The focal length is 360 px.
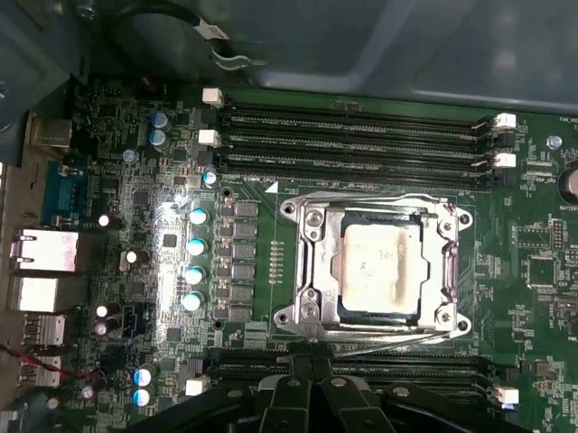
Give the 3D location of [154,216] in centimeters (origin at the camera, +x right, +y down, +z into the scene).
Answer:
(-6.8, -0.2, 18.2)

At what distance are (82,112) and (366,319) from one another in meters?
0.180

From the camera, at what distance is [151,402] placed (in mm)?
174

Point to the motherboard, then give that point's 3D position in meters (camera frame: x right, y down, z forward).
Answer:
(135, 153), at (-0.078, -0.034, 0.181)

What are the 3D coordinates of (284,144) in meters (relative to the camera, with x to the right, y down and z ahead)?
(-0.002, -0.040, 0.186)

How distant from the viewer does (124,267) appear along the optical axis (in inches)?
6.88

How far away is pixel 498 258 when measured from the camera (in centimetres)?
19.3

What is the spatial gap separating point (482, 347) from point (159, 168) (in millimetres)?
195

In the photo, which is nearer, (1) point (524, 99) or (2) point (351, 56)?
(2) point (351, 56)

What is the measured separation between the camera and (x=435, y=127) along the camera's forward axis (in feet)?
0.632

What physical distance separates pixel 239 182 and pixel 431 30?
0.358 ft

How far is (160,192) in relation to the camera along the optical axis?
183 millimetres

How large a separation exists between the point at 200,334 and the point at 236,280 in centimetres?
3.2

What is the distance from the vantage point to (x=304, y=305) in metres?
0.179

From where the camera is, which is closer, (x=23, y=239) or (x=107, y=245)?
(x=23, y=239)

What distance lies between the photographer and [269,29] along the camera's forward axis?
5.82 inches

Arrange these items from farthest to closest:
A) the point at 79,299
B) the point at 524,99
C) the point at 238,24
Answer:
the point at 524,99 → the point at 79,299 → the point at 238,24

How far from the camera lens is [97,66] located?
6.93 inches
